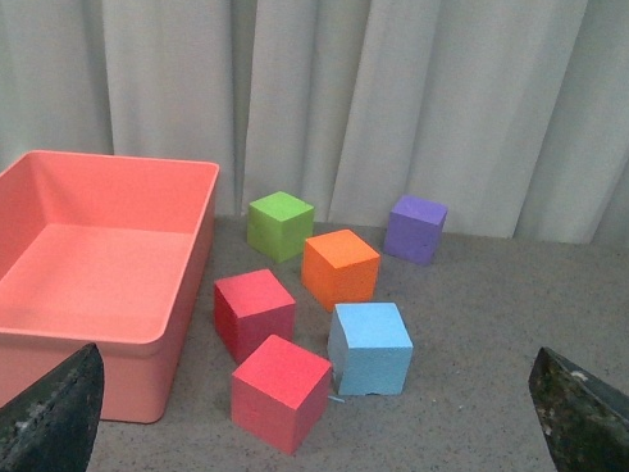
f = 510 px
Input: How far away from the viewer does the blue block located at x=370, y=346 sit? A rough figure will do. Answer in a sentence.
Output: The range from the camera to the blue block located at x=370, y=346 is 43 cm.
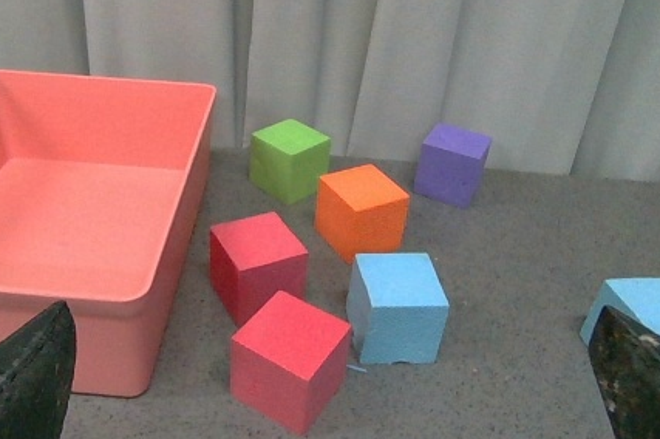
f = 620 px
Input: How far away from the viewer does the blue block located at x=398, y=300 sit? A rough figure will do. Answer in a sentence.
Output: The range from the camera to the blue block located at x=398, y=300 is 44 cm.
